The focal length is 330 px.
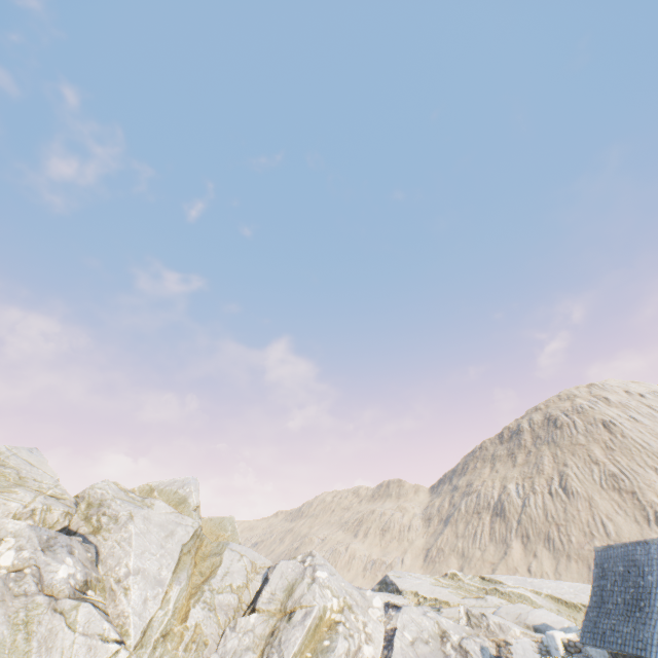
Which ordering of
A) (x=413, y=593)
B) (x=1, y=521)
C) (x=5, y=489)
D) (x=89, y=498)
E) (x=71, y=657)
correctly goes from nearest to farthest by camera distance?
(x=71, y=657) → (x=1, y=521) → (x=5, y=489) → (x=89, y=498) → (x=413, y=593)

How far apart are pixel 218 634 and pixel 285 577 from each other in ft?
13.1

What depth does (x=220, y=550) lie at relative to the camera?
68.1 feet

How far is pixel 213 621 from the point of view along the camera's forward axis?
16766 mm

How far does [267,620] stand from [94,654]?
7378 mm

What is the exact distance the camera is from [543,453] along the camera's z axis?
259ft

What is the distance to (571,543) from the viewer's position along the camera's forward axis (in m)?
53.6

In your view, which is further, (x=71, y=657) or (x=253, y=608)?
(x=253, y=608)

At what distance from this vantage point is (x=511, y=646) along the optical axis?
17891 millimetres

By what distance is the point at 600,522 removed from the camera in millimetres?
54188

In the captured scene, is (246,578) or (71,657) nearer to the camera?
(71,657)

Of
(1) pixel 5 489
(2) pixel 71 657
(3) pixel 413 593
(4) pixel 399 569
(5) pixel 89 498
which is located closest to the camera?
(2) pixel 71 657

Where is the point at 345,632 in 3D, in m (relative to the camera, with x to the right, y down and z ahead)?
(0.82, 14.66, 15.88)

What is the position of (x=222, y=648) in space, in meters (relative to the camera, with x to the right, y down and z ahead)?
(-5.00, 15.01, 15.47)

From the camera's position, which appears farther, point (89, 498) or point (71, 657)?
point (89, 498)

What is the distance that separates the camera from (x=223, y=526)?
86.8ft

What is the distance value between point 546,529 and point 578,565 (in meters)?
9.21

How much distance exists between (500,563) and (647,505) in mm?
25198

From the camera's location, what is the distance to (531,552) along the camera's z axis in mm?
56531

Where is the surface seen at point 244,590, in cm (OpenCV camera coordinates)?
(-493, 1522, 1914)

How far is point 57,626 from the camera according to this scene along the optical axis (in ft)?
42.8

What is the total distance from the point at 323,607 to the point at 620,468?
238ft

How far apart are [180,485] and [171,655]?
9.58 meters
